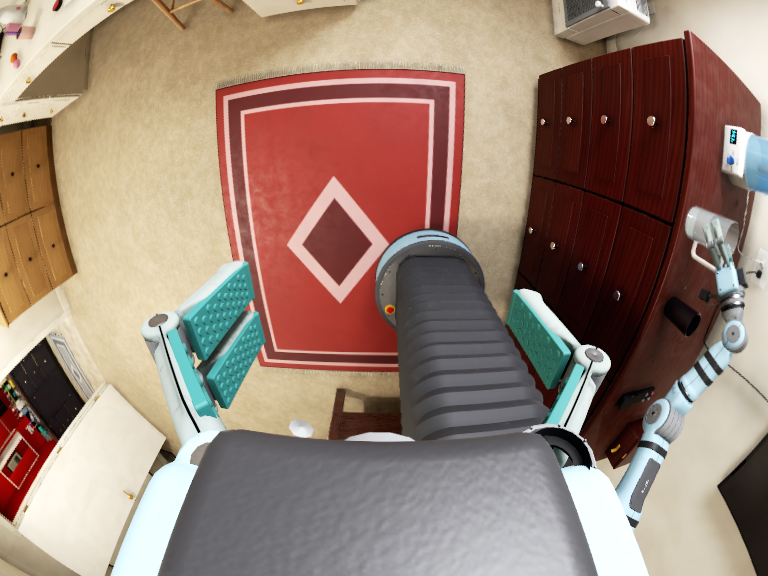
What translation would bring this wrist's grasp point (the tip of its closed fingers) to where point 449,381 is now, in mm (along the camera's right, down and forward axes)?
(137, 186, 449)

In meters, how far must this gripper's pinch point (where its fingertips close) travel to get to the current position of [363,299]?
1.46

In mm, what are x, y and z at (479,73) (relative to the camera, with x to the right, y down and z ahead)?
(438, -983, 1051)

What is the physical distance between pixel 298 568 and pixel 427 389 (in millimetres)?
612

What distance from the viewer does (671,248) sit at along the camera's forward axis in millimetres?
464

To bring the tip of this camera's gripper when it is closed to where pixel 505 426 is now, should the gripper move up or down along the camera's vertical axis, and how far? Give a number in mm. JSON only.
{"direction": "down", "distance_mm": 244}

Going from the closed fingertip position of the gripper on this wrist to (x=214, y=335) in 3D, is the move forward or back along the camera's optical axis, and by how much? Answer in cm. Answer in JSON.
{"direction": "back", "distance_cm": 3.8}

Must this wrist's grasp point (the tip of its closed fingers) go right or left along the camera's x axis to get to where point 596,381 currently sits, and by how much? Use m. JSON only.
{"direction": "right", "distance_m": 0.072}

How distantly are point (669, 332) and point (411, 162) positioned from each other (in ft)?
3.99

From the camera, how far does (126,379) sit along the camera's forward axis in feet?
6.71

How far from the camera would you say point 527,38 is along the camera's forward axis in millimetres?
937

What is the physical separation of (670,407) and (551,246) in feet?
2.62

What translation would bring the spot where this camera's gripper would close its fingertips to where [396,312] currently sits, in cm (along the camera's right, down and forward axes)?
(5.3, 9.6, 111.1)

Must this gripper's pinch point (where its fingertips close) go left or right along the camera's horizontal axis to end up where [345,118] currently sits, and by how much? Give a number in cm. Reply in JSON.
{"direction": "left", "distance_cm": 17.2}

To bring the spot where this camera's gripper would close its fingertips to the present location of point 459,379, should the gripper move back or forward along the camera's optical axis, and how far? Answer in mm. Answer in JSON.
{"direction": "forward", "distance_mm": 451}

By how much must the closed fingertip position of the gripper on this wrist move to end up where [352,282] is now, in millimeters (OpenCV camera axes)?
(-165, -37, 1408)

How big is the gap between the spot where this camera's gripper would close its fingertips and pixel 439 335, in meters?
0.62

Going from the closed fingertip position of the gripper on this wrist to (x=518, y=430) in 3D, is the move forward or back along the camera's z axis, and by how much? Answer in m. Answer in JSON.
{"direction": "forward", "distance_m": 0.319}

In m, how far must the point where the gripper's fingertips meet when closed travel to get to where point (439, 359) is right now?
0.54

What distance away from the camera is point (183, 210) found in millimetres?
1342
